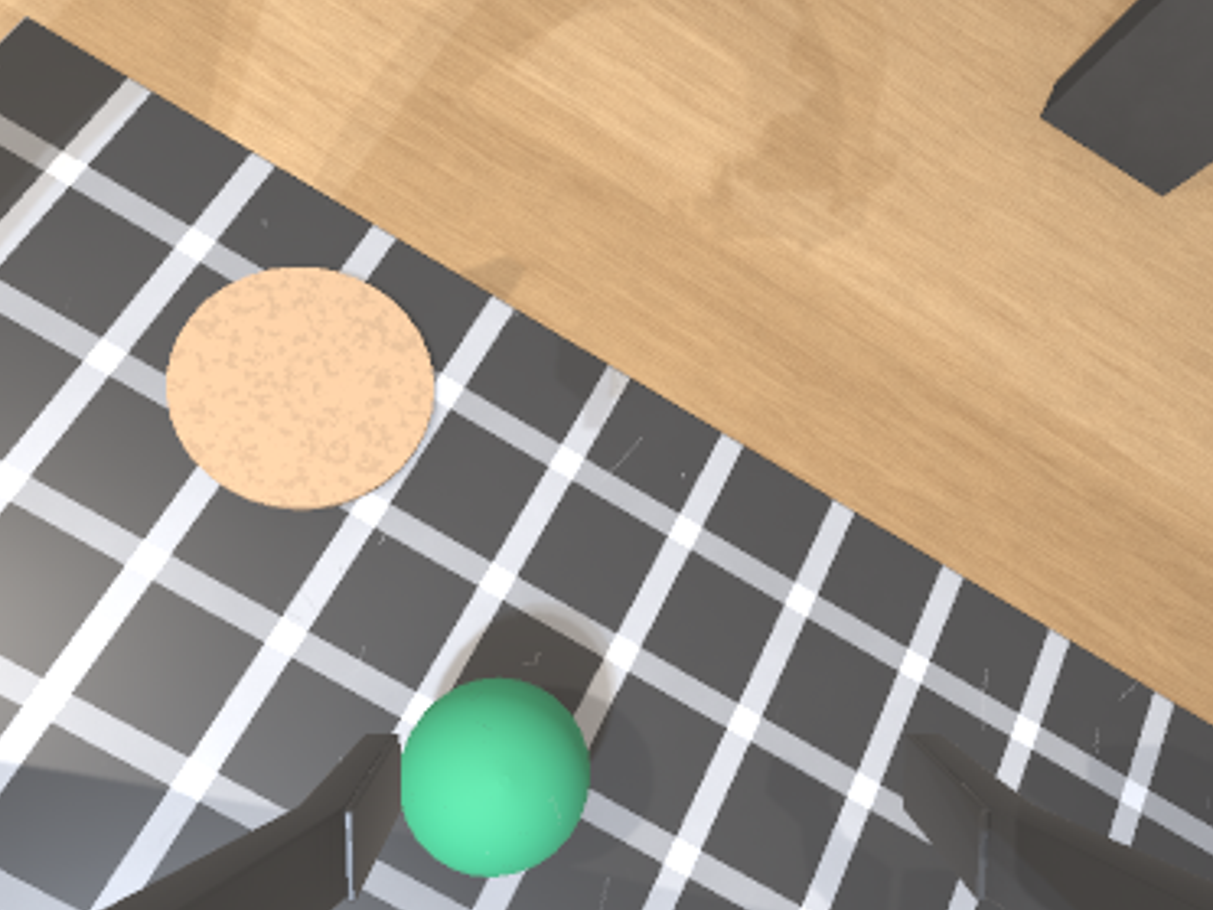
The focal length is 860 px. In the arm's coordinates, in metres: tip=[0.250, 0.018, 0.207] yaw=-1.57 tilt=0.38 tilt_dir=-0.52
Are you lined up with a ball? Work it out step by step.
Ball: pixel (494, 777)
Where the gripper would land: (539, 741)
Gap right in the picture ~ -0.015 m
Gap up in the picture ~ -0.011 m
Picture right, in the arm's axes = (cos(yaw), sin(yaw)) = (cos(-1.57), sin(-1.57)) = (0.001, -1.000)
Picture up, in the arm's axes = (-sin(yaw), cos(yaw)) = (1.000, 0.001)
Move = gap right * picture right + gap up * picture up = -0.015 * (0.001, -1.000) + (-0.011) * (1.000, 0.001) = (-0.011, 0.015) m
Target = tip + move = (0.250, 0.018) + (-0.011, 0.015) = (0.239, 0.033) m
Length of the move = sqrt((-0.011)**2 + 0.015**2) = 0.019 m
Lined up (within 0.02 m)? 0.019 < 0.02, so yes
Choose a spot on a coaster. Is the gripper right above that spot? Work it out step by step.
Coaster: pixel (301, 389)
Where the gripper would land: (539, 741)
Gap right in the picture ~ -0.091 m
Gap up in the picture ~ 0.136 m
Picture right, in the arm's axes = (cos(yaw), sin(yaw)) = (cos(-1.57), sin(-1.57)) = (0.001, -1.000)
Picture up, in the arm's axes = (-sin(yaw), cos(yaw)) = (1.000, 0.001)
Move = gap right * picture right + gap up * picture up = -0.091 * (0.001, -1.000) + 0.136 * (1.000, 0.001) = (0.136, 0.091) m
Target = tip + move = (0.250, 0.018) + (0.136, 0.091) = (0.386, 0.109) m
Length of the move = sqrt(0.136**2 + 0.091**2) = 0.164 m
Lined up (within 0.02 m)? 0.164 >= 0.02, so no
